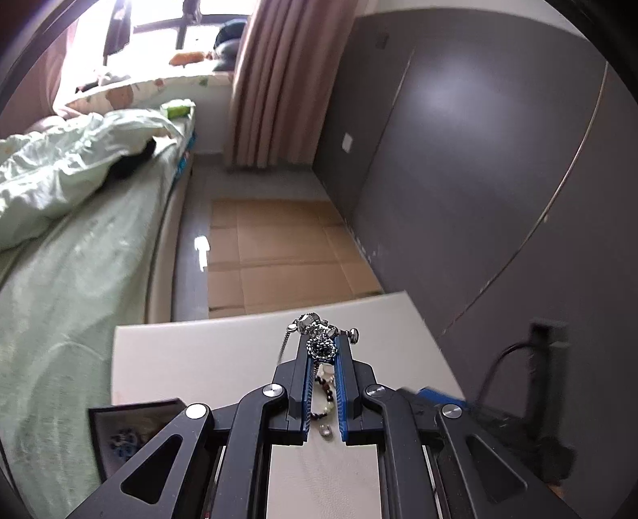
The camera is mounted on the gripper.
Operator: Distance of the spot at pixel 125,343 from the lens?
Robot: 21.9 cm.
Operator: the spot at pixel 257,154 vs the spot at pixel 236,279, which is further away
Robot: The spot at pixel 257,154.
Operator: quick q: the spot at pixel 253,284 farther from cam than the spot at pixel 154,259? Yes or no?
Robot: Yes.
